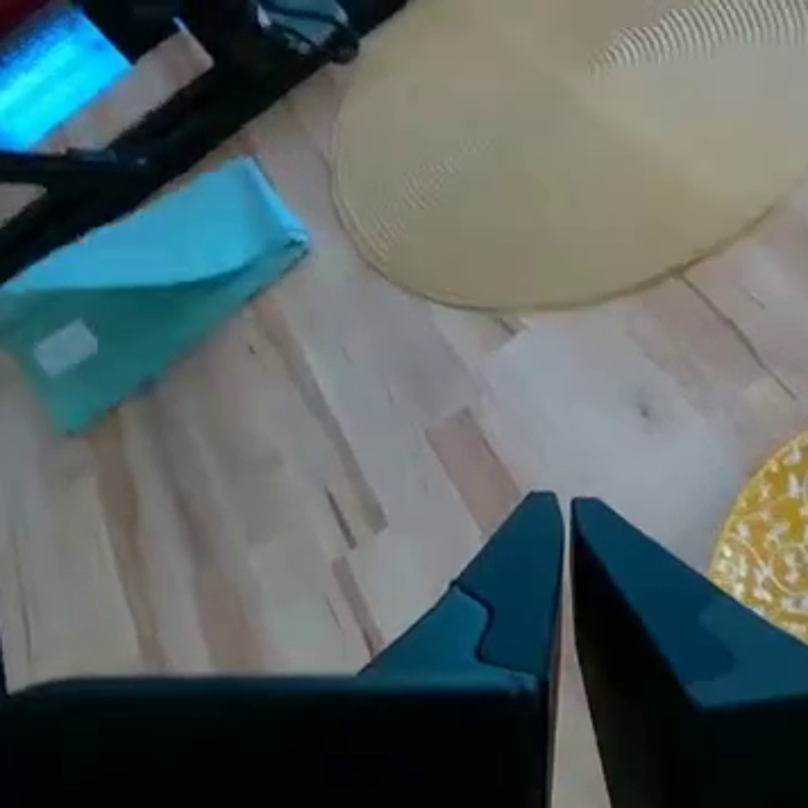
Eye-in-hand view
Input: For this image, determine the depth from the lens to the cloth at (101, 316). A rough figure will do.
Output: 572 millimeters
